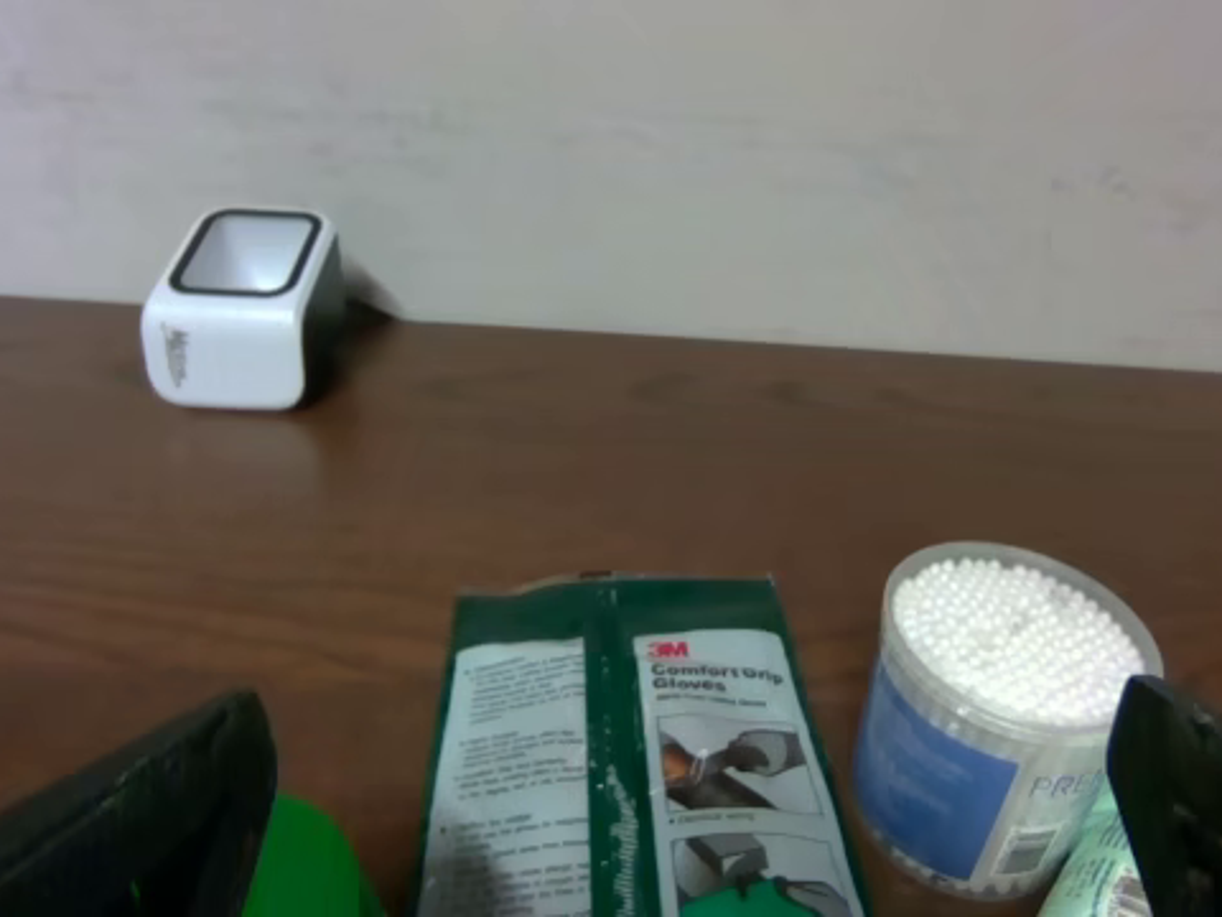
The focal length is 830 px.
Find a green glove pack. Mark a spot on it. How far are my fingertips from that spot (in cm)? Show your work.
Where the fingertips would meet: pixel (675, 758), depth ≈ 9.5 cm
Green glove pack: pixel (630, 801), depth ≈ 25.9 cm
Forward = object depth − fingertip depth = 25.9 − 9.5 = 16.4 cm
Right of the fingertips ≈ -1.5 cm
Down from the fingertips ≈ 7.4 cm
Straight-line distance = √(forward² + right² + down²) = √(16.4² + (-1.5)² + 7.4²) = 18.1 cm
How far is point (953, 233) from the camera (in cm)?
58.9
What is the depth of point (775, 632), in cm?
33.9
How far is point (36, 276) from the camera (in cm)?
60.4
